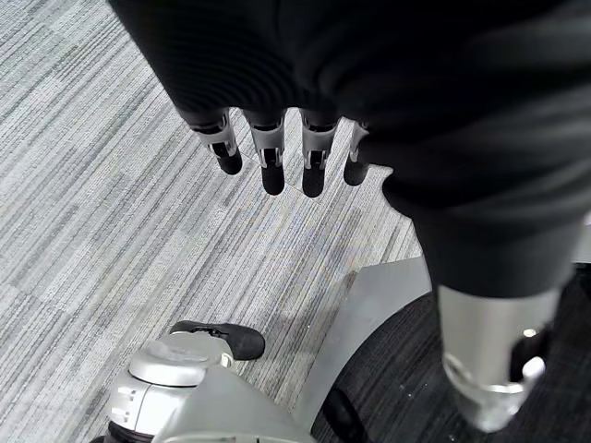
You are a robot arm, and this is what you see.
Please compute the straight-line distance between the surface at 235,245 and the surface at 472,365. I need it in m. 0.553 metres
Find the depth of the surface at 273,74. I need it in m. 0.078 metres
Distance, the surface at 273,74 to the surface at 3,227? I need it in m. 0.643 metres
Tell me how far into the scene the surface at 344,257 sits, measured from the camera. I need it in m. 0.679 metres
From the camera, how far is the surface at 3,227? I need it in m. 0.485 metres
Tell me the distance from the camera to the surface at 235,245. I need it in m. 0.603 metres
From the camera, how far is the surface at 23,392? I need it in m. 0.474 metres
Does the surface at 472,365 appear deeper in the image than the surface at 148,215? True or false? false
